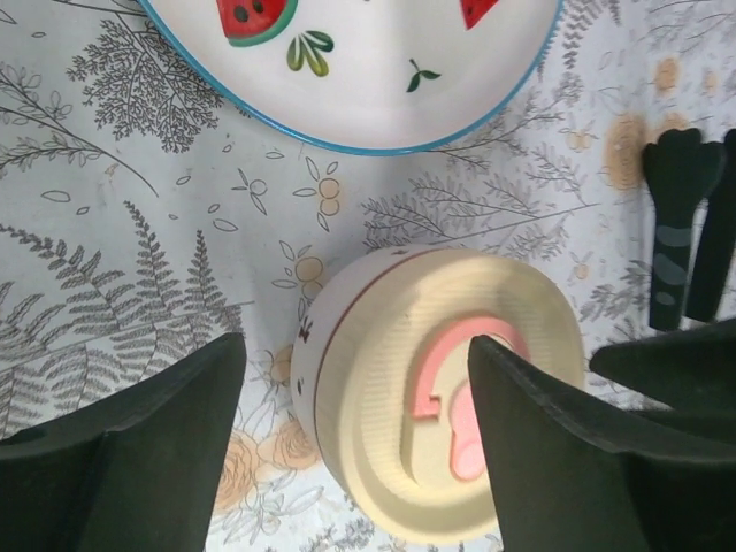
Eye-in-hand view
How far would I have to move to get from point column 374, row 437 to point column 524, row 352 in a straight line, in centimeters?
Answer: 7.2 centimeters
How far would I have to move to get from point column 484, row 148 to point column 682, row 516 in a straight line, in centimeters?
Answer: 22.0 centimeters
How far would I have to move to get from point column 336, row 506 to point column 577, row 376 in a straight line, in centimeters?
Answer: 13.2 centimeters
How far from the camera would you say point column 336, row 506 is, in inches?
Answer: 9.6 inches
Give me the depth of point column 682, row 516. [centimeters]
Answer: 5.4 centimeters
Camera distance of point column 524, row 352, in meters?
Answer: 0.200 meters
